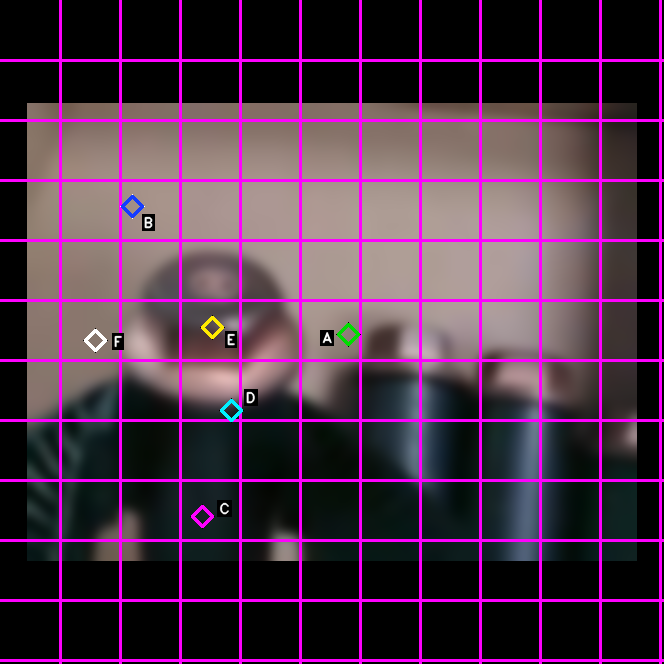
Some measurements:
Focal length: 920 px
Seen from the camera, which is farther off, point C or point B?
point B
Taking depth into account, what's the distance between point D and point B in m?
0.103
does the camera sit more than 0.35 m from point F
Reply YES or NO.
NO
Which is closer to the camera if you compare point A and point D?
point D
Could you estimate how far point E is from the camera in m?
0.108
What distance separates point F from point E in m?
0.094
